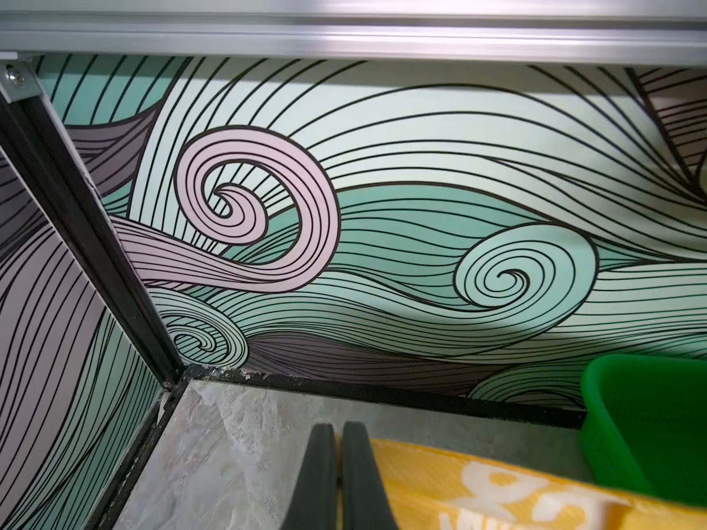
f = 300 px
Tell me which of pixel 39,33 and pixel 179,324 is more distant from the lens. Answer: pixel 179,324
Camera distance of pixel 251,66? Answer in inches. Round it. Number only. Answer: 9
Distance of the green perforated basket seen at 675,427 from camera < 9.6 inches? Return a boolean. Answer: False
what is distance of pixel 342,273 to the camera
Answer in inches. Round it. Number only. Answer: 13
